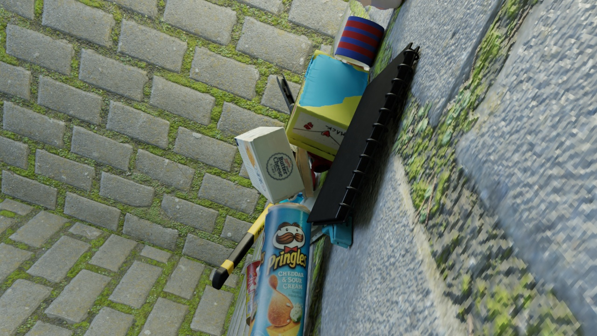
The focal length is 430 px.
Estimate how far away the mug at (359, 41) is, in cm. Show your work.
Opposite edges: (367, 19), (351, 62)
Actual size across the line of sight ≈ 9.2 cm
Size in the image = sqrt((367 - 351)^2 + (62 - 19)^2) = 46 px
Distance = focal length * actual size / size in the image = 430 * 9.2 / 46 = 86.0 cm
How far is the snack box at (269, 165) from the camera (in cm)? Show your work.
Opposite edges: (256, 127), (284, 199)
Actual size across the line of sight ≈ 13.2 cm
Size in the image = sqrt((284 - 256)^2 + (199 - 127)^2) = 77 px
Distance = focal length * actual size / size in the image = 430 * 13.2 / 77 = 73.7 cm
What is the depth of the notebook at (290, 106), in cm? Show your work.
Opposite edges: (279, 76), (314, 161)
Actual size across the line of sight ≈ 22.3 cm
Size in the image = sqrt((314 - 279)^2 + (161 - 76)^2) = 92 px
Distance = focal length * actual size / size in the image = 430 * 22.3 / 92 = 104.2 cm
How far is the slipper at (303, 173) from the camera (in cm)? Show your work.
Opposite edges: (296, 146), (310, 197)
Actual size across the line of sight ≈ 10.2 cm
Size in the image = sqrt((310 - 296)^2 + (197 - 146)^2) = 53 px
Distance = focal length * actual size / size in the image = 430 * 10.2 / 53 = 82.8 cm
